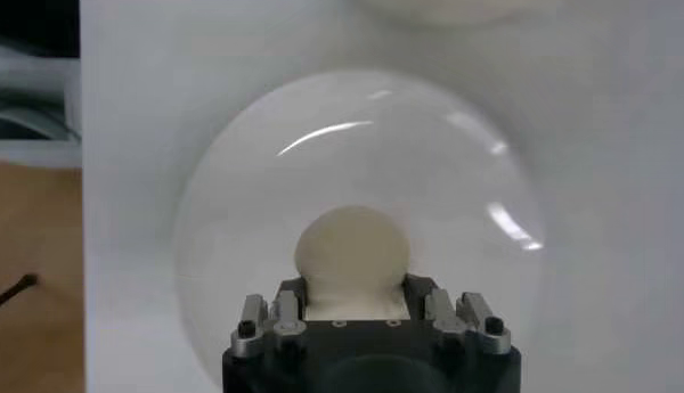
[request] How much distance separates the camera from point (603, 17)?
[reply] 357 mm
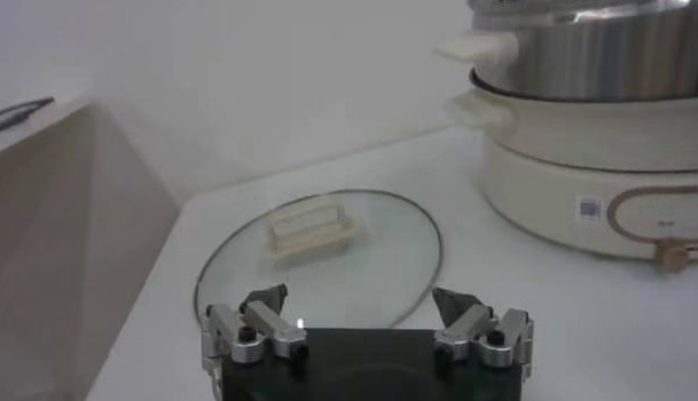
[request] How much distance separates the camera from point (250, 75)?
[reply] 584 mm
